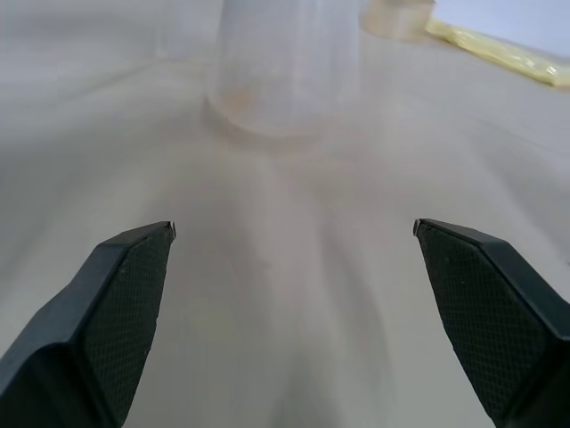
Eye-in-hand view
camera to the spot at (451,238) distance pls 8.5 cm.
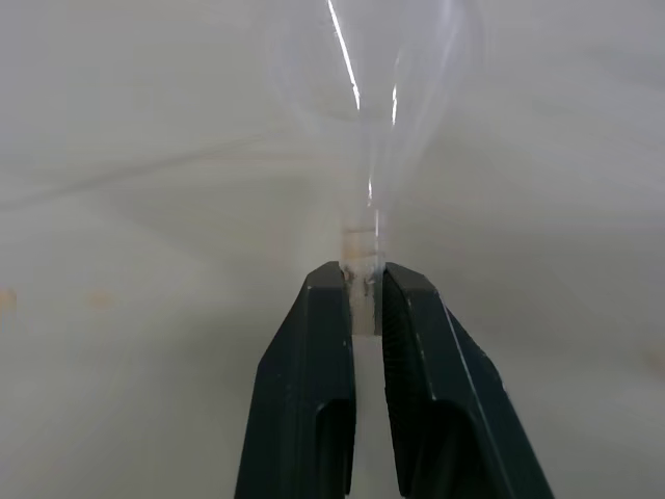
camera to the spot at (456,353) distance pls 6.5 cm.
